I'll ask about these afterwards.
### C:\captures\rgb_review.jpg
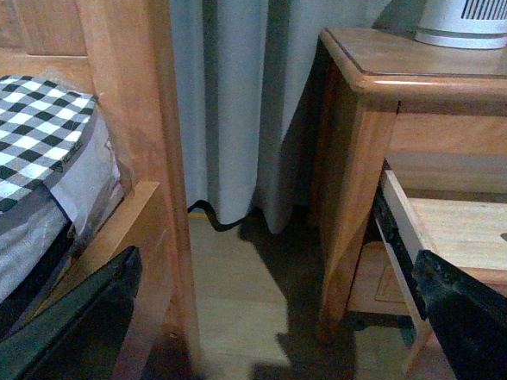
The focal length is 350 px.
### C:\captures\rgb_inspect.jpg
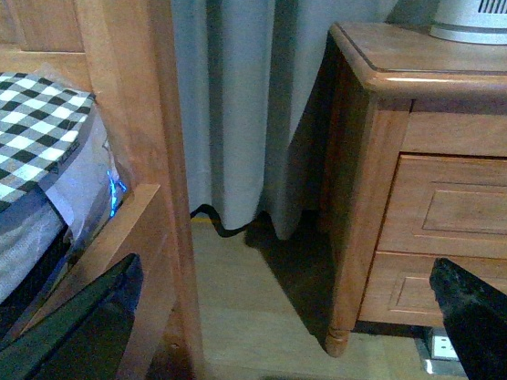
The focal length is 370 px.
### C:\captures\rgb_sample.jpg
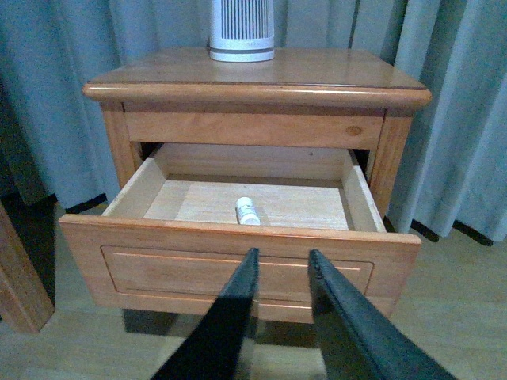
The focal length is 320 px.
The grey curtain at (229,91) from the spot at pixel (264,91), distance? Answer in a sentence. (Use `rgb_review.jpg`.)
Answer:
The grey curtain at (229,91) and the spot at pixel (264,91) are 0.087 metres apart.
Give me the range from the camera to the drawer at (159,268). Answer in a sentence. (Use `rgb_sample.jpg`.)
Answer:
The range from the camera to the drawer at (159,268) is 0.361 metres.
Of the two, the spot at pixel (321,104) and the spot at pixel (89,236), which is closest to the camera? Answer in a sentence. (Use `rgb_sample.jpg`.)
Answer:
Between the spot at pixel (321,104) and the spot at pixel (89,236), the one closer to the camera is the spot at pixel (89,236).
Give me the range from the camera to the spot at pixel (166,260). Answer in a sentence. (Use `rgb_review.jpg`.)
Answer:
Along the camera's viewing axis, the spot at pixel (166,260) is 0.396 metres out.
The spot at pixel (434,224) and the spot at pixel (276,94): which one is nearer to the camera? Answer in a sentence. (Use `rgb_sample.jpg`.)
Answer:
Of the spot at pixel (434,224) and the spot at pixel (276,94), the one in front from the camera's view is the spot at pixel (276,94).
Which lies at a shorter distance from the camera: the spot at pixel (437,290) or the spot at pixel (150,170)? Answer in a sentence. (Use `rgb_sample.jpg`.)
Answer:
In the depth comparison of the spot at pixel (437,290) and the spot at pixel (150,170), the closer one is the spot at pixel (150,170).
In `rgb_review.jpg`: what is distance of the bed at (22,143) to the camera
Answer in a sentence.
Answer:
The photo places the bed at (22,143) at a depth of 0.230 metres.
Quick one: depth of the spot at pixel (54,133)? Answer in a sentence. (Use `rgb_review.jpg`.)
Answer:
The depth of the spot at pixel (54,133) is 0.247 metres.
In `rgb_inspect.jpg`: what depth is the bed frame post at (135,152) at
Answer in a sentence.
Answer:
The distance from the camera to the bed frame post at (135,152) is 0.339 metres.
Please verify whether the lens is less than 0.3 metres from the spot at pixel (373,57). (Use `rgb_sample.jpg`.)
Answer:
no
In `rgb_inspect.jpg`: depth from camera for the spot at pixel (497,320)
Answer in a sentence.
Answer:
The photo places the spot at pixel (497,320) at a depth of 0.077 metres.
